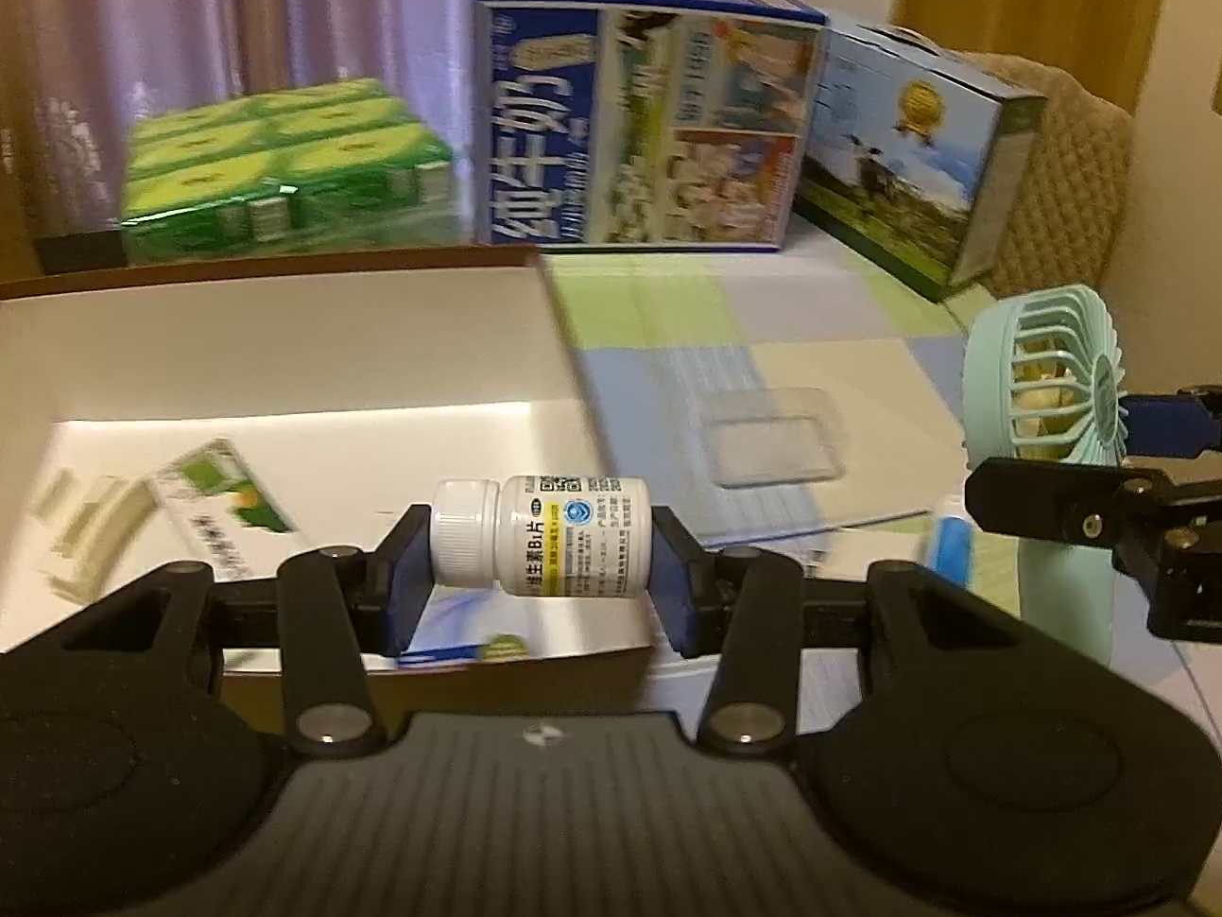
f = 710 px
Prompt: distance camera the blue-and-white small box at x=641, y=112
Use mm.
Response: Approximately 531 millimeters.

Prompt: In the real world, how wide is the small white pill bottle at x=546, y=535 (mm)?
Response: Approximately 24 millimeters.

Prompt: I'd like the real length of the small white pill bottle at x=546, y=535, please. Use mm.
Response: Best guess, 41 millimeters.

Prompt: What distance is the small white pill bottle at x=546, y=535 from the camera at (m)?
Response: Around 0.129 meters.

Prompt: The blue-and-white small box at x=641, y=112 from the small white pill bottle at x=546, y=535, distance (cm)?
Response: Around 46.7 centimeters.

